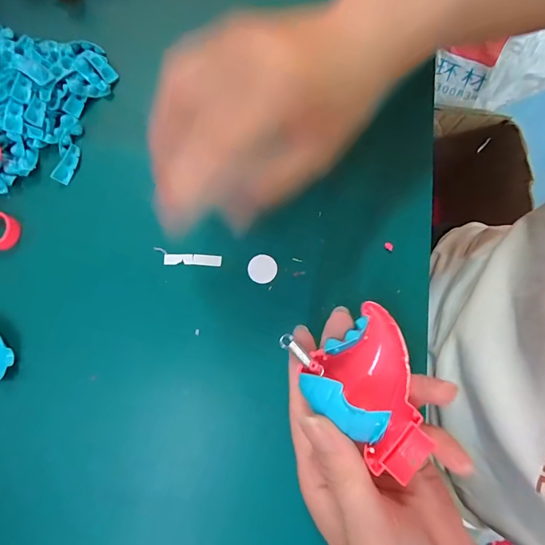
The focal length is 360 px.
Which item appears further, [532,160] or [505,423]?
[532,160]

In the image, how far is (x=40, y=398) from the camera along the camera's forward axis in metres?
0.427

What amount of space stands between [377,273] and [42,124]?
26.1 cm

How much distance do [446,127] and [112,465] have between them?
82.3 cm

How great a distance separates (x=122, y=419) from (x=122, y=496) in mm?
98

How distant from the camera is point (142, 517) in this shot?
0.493 m

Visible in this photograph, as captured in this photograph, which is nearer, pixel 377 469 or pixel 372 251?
pixel 377 469

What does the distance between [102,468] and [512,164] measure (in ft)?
2.790

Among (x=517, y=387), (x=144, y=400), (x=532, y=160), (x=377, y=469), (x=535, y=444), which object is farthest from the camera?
(x=532, y=160)

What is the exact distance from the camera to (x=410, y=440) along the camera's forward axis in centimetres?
15.9

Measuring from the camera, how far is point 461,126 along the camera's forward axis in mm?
712

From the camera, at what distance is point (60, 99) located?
27.0cm

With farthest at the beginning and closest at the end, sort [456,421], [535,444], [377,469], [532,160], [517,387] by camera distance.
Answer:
1. [532,160]
2. [456,421]
3. [517,387]
4. [535,444]
5. [377,469]

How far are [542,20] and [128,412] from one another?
1.985ft

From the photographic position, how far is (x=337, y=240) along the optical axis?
256 millimetres

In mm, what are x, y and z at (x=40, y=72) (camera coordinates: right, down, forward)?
(-165, -142, 259)

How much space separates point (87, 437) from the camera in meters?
0.461

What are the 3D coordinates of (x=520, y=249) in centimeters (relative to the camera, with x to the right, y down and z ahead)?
(20.9, -1.9, 30.4)

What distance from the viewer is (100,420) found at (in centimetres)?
48.2

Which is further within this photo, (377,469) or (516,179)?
(516,179)

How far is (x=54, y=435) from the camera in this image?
0.430 metres

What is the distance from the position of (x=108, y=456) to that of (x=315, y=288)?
41.0 centimetres

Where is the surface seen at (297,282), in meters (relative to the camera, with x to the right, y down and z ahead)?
(0.018, 0.008, 0.251)
